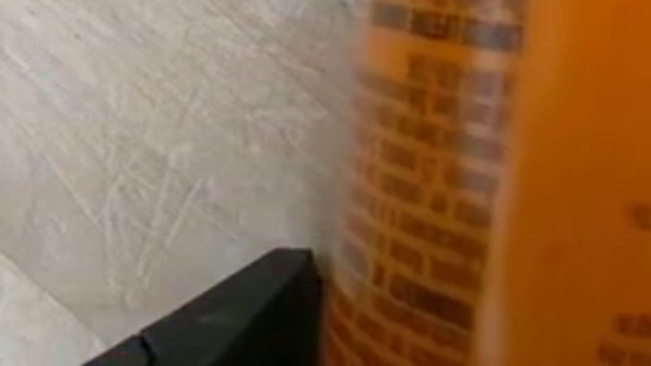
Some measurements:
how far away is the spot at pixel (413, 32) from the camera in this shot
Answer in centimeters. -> 6.8
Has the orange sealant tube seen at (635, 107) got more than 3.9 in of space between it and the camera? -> No.
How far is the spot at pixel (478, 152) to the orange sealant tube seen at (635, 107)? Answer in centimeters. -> 1.3
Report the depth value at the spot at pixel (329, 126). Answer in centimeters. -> 9.6
